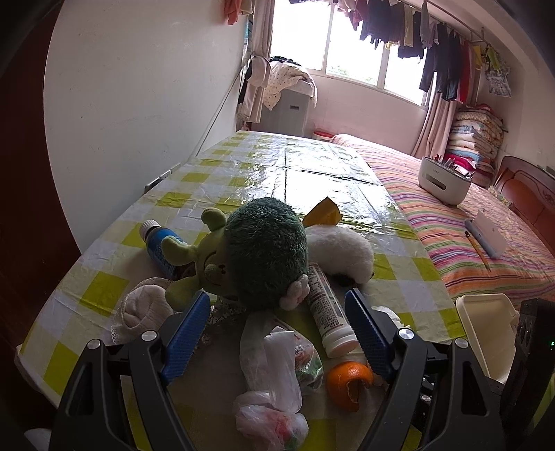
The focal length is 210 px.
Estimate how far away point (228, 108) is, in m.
1.217
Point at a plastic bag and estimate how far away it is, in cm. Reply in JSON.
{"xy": [274, 367], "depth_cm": 9.4}
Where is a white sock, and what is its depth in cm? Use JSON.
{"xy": [138, 308], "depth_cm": 13.5}
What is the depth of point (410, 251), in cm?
31.9
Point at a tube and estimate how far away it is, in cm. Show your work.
Pixel: (327, 312)
Opposite edges: (312, 315), (339, 304)
Apparent size = √((339 − 312)² + (315 − 304)²) = 29 px
Physical size ≈ 2.6 cm
Depth = focal length × physical size ÷ apparent size = 210 × 2.6 ÷ 29 = 18.8 cm
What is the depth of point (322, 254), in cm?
23.1
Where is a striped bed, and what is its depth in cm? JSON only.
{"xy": [435, 238], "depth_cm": 38.1}
